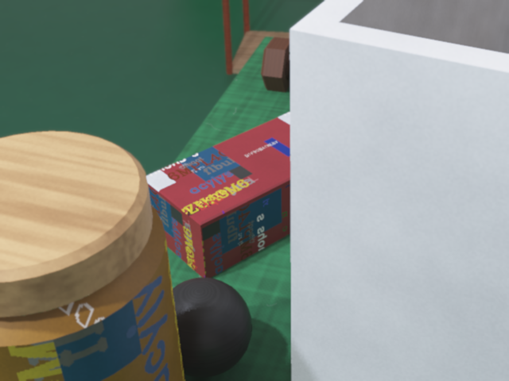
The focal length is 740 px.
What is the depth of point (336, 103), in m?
0.173
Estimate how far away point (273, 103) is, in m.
0.486
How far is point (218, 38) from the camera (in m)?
2.011
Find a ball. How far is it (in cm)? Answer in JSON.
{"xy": [211, 326], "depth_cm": 27.9}
